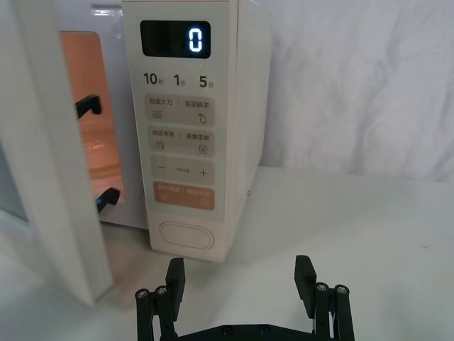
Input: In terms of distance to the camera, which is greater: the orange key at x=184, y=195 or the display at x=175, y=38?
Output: The orange key.
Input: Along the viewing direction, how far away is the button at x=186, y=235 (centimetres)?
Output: 27.5 centimetres.
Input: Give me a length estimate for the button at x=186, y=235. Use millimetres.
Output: 55 millimetres.
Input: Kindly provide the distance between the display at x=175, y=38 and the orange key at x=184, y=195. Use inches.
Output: 5.1 inches.
